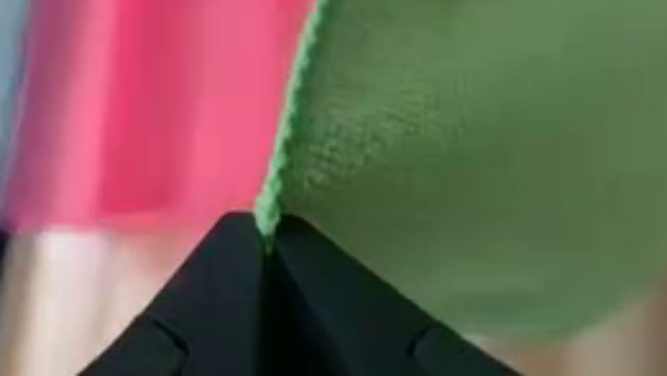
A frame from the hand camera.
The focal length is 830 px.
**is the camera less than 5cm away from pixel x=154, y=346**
nope

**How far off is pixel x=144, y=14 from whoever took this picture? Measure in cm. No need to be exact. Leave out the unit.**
55

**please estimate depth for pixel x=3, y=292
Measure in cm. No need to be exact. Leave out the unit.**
55

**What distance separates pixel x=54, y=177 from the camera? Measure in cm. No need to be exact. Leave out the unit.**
53

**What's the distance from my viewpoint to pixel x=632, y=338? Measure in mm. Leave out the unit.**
382

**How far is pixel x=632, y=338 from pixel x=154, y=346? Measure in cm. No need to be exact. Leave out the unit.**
35

